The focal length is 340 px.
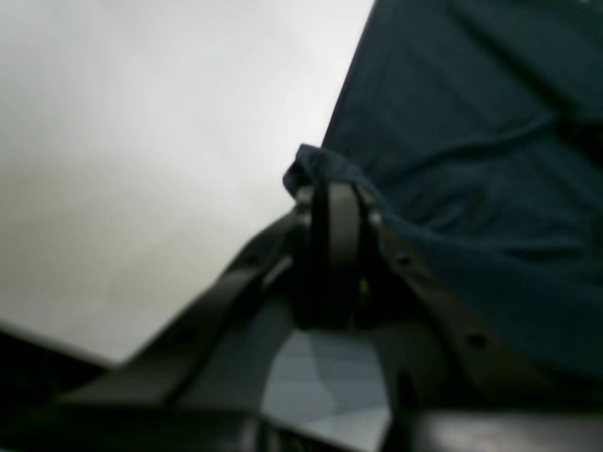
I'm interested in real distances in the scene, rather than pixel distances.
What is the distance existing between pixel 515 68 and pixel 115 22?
304mm

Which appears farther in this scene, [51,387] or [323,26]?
[323,26]

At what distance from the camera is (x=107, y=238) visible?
7.68 inches

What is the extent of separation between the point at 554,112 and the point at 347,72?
0.567ft

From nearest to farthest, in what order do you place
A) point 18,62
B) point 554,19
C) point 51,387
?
point 51,387 → point 18,62 → point 554,19

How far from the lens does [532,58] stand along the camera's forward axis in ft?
0.904

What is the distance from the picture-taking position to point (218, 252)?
198 millimetres

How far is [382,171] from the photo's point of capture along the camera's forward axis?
0.734 feet

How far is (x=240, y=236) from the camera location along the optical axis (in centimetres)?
20.2

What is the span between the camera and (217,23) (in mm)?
249

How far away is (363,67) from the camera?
0.824 ft

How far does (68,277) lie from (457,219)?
0.228 m

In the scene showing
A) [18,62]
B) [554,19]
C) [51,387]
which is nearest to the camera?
[51,387]

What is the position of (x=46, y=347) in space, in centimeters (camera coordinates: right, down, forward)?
(-12.4, 6.0, 17.6)

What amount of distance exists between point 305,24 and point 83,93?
15.9 cm

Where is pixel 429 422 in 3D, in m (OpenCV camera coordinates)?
(0.015, 0.023, 0.038)

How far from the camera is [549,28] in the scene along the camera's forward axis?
0.958 feet

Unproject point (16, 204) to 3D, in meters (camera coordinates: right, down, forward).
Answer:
(-0.153, -0.012, 0.196)

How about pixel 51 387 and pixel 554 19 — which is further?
pixel 554 19

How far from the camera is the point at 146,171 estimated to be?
0.209m

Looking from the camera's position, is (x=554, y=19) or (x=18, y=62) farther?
(x=554, y=19)

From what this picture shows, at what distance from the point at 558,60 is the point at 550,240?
6.87 inches

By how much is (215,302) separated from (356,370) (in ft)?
0.455
